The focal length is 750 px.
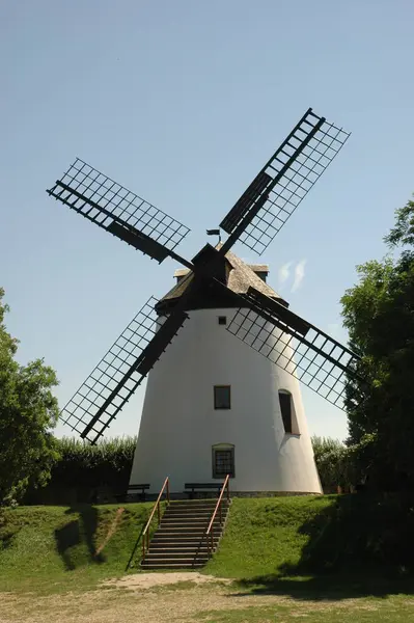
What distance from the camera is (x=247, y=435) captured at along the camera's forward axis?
30.6 meters

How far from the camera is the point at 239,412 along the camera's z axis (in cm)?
3095

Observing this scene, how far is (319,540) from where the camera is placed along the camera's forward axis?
78.6 ft

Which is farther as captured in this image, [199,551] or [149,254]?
[149,254]

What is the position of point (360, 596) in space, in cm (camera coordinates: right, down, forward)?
(364, 675, 1788)

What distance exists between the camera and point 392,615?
15.3m

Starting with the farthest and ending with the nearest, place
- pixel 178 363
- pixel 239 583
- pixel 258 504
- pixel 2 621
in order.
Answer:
pixel 178 363 → pixel 258 504 → pixel 239 583 → pixel 2 621

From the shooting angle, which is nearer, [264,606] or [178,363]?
[264,606]

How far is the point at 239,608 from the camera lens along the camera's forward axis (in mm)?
16469

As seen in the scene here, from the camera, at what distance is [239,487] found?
29938 millimetres

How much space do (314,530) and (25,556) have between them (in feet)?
32.1

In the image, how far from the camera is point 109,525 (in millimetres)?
27125

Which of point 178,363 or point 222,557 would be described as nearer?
point 222,557

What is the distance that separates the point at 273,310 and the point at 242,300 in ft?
4.61

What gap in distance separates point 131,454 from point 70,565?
16.1 m

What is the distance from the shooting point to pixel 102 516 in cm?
2800

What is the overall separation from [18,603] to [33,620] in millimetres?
2612

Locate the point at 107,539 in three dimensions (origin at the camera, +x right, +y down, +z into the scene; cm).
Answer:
(-345, 789, 2612)

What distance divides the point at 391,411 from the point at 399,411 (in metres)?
0.67

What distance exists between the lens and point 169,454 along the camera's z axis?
30.8 m

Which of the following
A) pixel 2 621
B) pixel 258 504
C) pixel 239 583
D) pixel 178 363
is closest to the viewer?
pixel 2 621

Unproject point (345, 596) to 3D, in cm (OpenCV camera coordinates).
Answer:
(327, 675, 1789)

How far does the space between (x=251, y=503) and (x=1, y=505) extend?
10.1 metres
